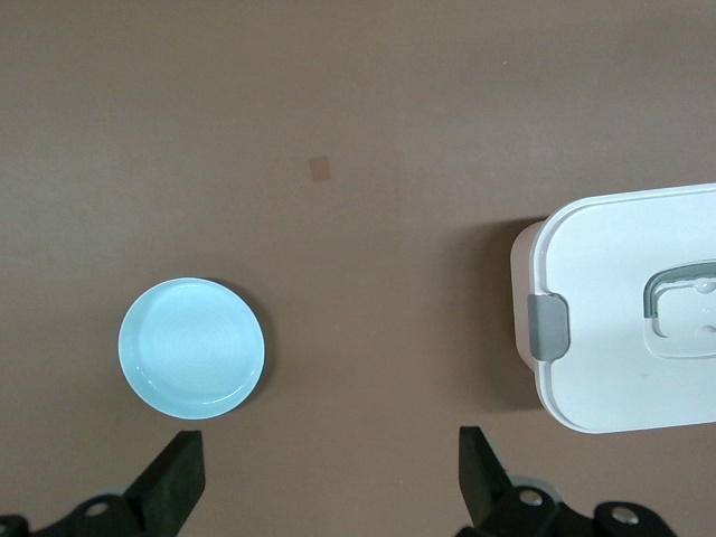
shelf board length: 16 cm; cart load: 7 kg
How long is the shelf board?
The shelf board is 16 cm long.
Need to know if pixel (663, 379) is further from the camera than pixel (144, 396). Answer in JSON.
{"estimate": false}
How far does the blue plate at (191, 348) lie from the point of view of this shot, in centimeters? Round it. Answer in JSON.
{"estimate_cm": 57}
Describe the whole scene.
A light blue round dish sits on a plain brown surface at the left. On the right is a white container with a lid, a grey latch and a grey handle, partly cut off by the edge of the photo. Two black gripper fingers reach in from the bottom.
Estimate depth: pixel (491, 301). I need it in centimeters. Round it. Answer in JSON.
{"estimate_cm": 57}
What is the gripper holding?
The gripper isn't holding anything.
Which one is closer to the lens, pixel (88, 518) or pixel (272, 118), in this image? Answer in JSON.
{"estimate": "pixel (88, 518)"}
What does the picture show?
It shows a light blue round dish and a lidded white container on a brown surface, with black gripper fingers at the bottom.
